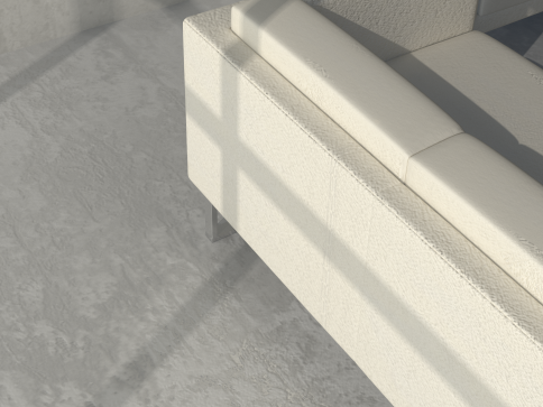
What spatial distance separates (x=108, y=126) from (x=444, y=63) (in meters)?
0.96

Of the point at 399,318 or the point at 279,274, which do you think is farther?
the point at 279,274

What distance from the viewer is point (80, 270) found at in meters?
2.33

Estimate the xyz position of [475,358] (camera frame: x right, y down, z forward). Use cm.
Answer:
(32, 24, 157)

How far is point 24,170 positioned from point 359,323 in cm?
112

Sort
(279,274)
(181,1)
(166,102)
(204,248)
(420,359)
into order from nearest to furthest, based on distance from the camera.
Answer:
1. (420,359)
2. (279,274)
3. (204,248)
4. (166,102)
5. (181,1)

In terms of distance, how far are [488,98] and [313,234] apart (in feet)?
1.99

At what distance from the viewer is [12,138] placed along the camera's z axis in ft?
8.82

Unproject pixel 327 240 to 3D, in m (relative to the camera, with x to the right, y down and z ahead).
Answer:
(0.10, 0.07, 1.86)

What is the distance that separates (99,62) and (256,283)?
3.32 feet

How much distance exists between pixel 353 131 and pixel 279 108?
16 cm

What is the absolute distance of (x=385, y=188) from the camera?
167cm

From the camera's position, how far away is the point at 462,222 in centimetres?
158

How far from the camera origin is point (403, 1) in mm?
2276

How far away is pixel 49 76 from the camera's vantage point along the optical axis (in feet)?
9.54

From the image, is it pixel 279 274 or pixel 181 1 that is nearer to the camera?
pixel 279 274

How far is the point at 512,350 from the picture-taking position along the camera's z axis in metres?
1.48

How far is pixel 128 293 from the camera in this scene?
2283mm

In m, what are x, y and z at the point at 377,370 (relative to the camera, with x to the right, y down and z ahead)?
(0.20, 0.31, 1.87)

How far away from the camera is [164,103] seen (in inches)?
111

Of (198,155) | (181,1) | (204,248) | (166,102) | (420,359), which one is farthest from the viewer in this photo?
(181,1)

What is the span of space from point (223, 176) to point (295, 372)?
444mm

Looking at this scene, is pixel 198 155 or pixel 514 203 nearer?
pixel 514 203
